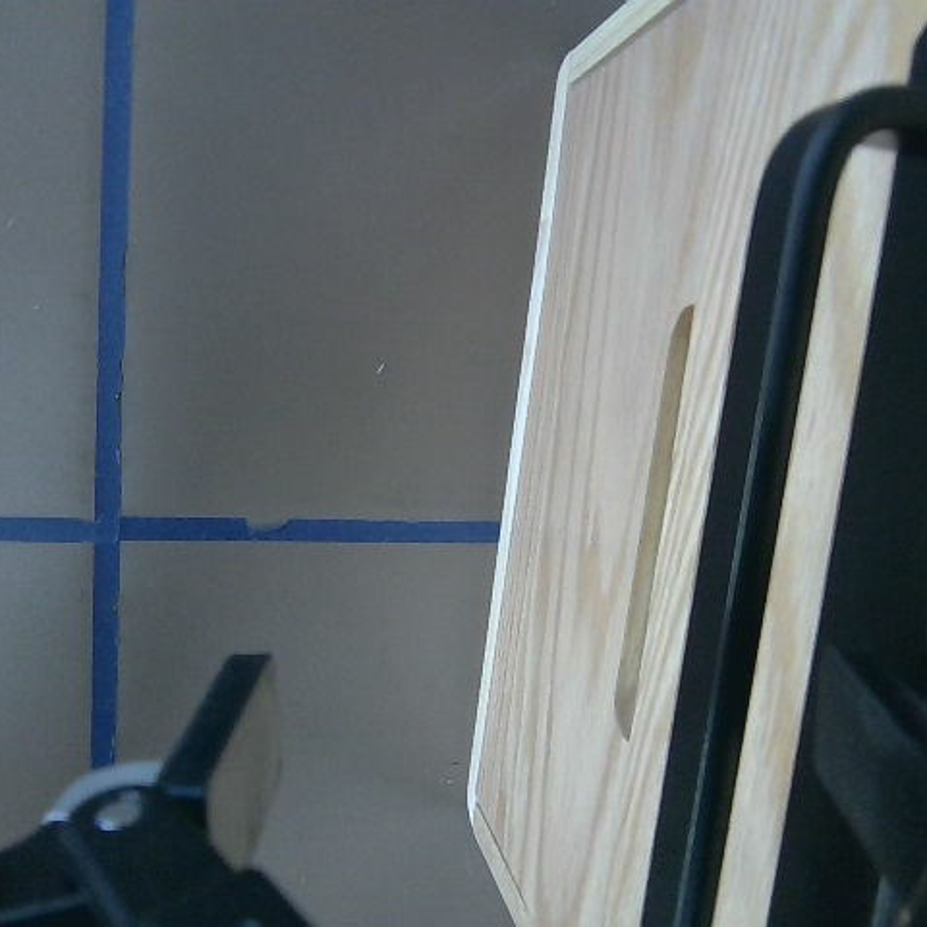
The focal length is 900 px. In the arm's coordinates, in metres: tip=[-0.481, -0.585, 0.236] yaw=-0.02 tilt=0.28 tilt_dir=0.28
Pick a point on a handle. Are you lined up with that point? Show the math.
Handle: pixel (754, 561)
Where the gripper would land: (375, 486)
Gap right in the picture ≈ 0.026 m
Gap up in the picture ≈ 0.025 m, ignoring height (the point only appears below the landing spot because of the viewpoint)
Picture right, in the arm's axes = (cos(yaw), sin(yaw)) = (cos(-0.02), sin(-0.02)) = (1.000, -0.020)
Picture up, in the arm's axes = (-sin(yaw), cos(yaw)) = (0.020, 1.000)
Move = gap right · picture right + gap up · picture up = 0.026 · (1.000, -0.020) + 0.025 · (0.020, 1.000) = (0.026, 0.024) m
Goal = tip + move = (-0.481, -0.585) + (0.026, 0.024) = (-0.455, -0.561) m
Distance to move = √(0.026² + 0.024²) = 0.035 m
Lined up (within 0.02 m)? 0.035 ≥ 0.02, so no
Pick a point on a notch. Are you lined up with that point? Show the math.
Notch: pixel (657, 524)
Where the gripper would land: (375, 486)
Gap right in the picture ≈ 0.058 m
Gap up in the picture ≈ 0.009 m, ignoring height (the point only appears below the landing spot because of the viewpoint)
Picture right, in the arm's axes = (cos(yaw), sin(yaw)) = (cos(-0.02), sin(-0.02)) = (1.000, -0.020)
Picture up, in the arm's axes = (-sin(yaw), cos(yaw)) = (0.020, 1.000)
Move = gap right · picture right + gap up · picture up = 0.058 · (1.000, -0.020) + 0.009 · (0.020, 1.000) = (0.058, 0.008) m
Goal = tip + move = (-0.481, -0.585) + (0.058, 0.008) = (-0.423, -0.577) m
Distance to move = √(0.058² + 0.008²) = 0.059 m
Lined up (within 0.02 m)? 0.059 ≥ 0.02, so no
